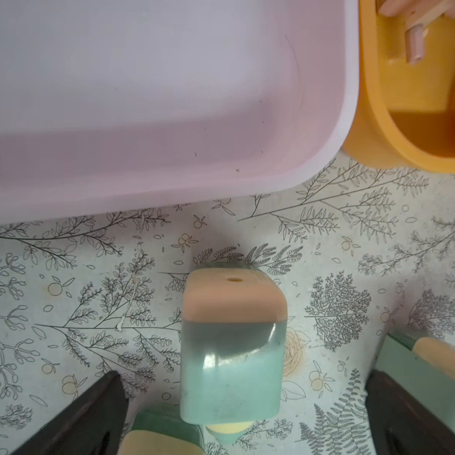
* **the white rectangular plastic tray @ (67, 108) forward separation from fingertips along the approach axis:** 0.126 m
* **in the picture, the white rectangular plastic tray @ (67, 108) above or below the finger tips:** Above
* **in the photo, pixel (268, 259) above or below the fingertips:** Above
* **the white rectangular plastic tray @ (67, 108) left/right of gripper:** Left
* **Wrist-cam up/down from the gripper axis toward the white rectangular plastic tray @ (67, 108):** Up
